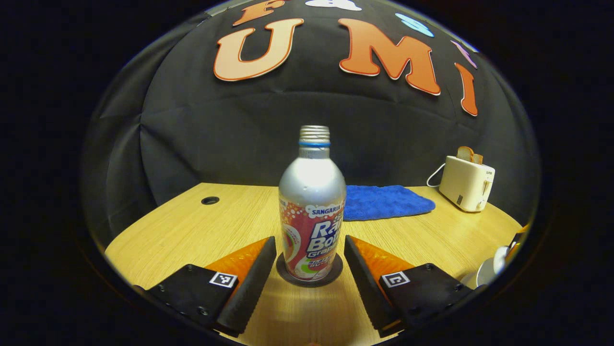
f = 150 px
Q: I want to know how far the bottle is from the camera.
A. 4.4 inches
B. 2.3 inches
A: A
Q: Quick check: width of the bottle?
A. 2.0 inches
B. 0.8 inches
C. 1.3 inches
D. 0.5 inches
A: A
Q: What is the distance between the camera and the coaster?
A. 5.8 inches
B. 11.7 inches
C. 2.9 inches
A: A
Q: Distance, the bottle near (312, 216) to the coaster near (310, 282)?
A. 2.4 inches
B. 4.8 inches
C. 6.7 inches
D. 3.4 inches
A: B
